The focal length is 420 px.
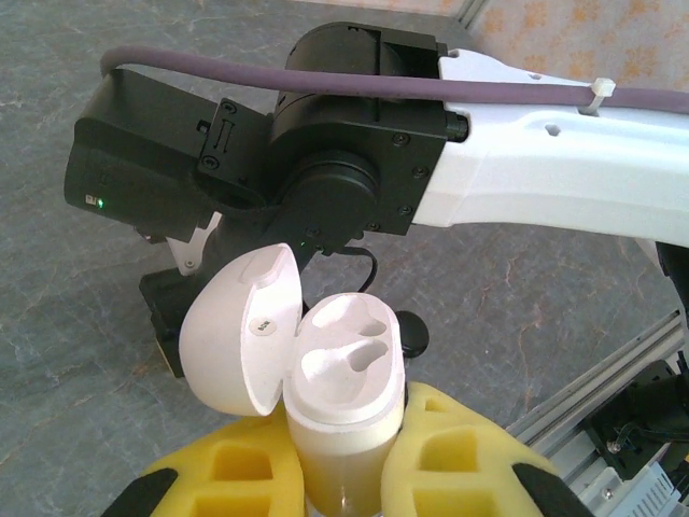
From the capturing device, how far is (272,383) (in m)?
0.072

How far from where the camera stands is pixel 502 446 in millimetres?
66

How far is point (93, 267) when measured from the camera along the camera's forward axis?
0.363 m

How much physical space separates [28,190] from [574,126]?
427 mm

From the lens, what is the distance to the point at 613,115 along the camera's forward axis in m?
0.163

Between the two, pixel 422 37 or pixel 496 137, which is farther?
pixel 422 37

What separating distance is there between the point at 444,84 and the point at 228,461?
0.136 meters

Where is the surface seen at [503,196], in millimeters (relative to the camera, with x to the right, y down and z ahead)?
(66, -25, 170)

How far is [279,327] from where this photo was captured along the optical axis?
0.255ft

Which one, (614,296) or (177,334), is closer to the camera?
(177,334)

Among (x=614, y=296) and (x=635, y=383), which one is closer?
(x=635, y=383)

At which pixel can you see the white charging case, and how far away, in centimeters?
[347,377], 7.4 centimeters

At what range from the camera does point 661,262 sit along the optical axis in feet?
0.883

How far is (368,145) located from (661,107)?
12.0cm

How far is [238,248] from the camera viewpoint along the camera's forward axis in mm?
210

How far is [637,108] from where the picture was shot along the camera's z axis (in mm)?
166

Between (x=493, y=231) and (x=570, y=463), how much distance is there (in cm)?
29.3

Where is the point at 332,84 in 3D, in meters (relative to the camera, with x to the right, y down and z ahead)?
(-0.002, -0.060, 0.145)
